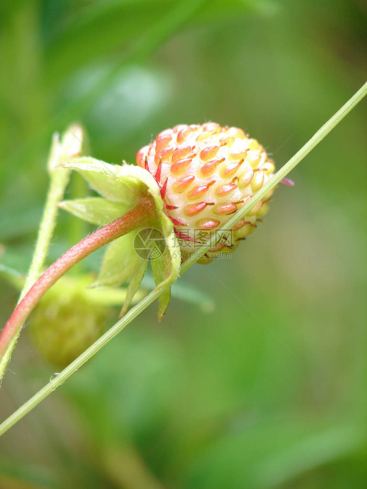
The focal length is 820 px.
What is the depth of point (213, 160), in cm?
6.6
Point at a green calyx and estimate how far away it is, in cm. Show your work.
Position in the image: (128, 245)
Endpoints: (93, 158), (165, 309)
Span in the image = sqrt((165 - 93)^2 + (309 - 158)^2) = 167 px
Real span: about 1.4 cm
Depth = focal length * real span / span in the image = 820 * 1.4 / 167 = 6.9 cm
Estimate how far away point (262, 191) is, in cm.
6.6
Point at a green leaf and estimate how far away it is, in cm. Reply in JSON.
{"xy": [95, 209], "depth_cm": 7.2}
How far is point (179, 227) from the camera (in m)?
0.066
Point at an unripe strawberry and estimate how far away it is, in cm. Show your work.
Position in the image: (208, 182)
Endpoints: (180, 125), (237, 244)
Span in the image = sqrt((237 - 180)^2 + (244 - 125)^2) = 132 px
Real span: about 1.1 cm
Depth = focal length * real span / span in the image = 820 * 1.1 / 132 = 6.8 cm
